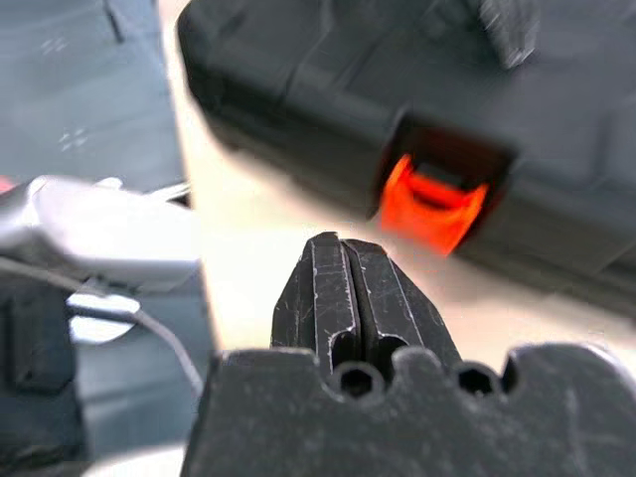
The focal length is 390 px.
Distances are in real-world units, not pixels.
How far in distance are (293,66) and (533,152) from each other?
0.082m

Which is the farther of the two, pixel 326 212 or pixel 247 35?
pixel 326 212

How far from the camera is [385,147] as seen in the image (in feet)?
0.415

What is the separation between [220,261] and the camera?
7.04 inches

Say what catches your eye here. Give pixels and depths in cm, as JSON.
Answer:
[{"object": "latch", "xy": [434, 204], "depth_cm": 13.0}]

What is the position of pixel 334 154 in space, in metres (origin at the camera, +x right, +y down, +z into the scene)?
(0.007, -0.029, 0.141)

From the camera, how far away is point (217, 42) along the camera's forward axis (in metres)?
0.149

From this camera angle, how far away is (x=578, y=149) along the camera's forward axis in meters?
0.116

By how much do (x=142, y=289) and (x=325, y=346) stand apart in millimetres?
369

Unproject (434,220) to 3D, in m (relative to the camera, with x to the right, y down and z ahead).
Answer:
(0.038, -0.005, 0.125)

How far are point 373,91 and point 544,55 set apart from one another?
61mm

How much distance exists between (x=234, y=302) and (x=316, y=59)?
0.333ft

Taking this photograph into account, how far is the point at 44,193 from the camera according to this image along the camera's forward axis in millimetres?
307

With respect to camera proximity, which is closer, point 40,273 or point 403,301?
point 403,301

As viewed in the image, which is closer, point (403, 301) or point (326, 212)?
point (403, 301)

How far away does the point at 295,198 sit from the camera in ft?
0.636

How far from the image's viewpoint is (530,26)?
13.4cm

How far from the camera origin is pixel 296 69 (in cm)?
13.7
